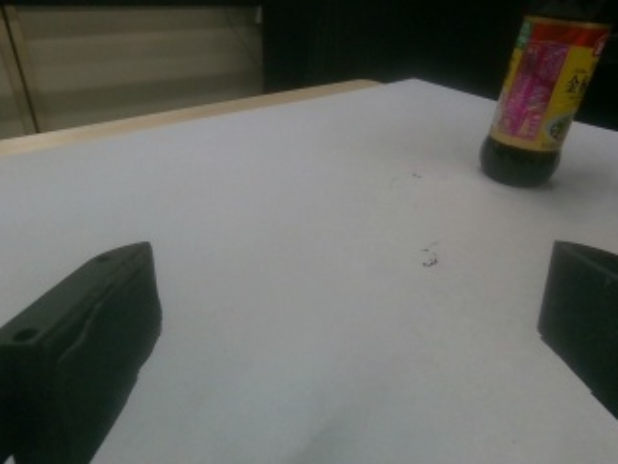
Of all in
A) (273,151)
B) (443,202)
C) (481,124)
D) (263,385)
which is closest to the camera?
(263,385)

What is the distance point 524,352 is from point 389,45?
1.115 meters

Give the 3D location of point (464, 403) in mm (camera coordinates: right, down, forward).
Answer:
(67, 74, 180)

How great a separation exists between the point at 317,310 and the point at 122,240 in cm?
13.3

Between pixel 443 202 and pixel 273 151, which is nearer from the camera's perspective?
pixel 443 202

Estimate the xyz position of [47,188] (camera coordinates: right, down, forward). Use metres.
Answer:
(-0.195, -0.032, 0.309)

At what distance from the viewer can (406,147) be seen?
0.430m

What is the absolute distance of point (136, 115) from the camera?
1.578 metres

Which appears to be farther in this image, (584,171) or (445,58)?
(445,58)

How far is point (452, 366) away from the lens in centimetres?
19.6

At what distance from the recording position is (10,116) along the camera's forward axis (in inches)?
50.00

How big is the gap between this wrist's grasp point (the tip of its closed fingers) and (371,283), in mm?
135

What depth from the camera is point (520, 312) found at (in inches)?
9.12

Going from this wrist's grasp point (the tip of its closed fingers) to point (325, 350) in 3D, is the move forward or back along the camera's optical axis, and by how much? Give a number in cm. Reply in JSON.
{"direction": "forward", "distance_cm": 8.6}

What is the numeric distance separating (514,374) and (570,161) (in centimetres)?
32.6

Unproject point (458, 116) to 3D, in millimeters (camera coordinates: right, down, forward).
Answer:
(191, -147, 534)

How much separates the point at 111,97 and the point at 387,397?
62.83 inches

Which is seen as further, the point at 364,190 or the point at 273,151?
the point at 273,151

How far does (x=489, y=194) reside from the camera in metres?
0.355

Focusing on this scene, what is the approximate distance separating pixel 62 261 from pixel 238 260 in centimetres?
10.0

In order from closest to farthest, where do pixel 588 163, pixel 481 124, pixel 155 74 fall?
pixel 588 163 → pixel 481 124 → pixel 155 74

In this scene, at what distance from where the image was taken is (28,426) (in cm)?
5.7

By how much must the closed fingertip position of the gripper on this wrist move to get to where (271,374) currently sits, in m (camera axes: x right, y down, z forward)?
(-0.026, 0.055, 0.072)

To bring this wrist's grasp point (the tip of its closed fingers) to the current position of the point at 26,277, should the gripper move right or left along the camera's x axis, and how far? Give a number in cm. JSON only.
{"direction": "left", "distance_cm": 16.4}

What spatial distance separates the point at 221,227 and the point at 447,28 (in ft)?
3.049

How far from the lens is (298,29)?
1458 mm

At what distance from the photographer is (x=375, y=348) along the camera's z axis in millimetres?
202
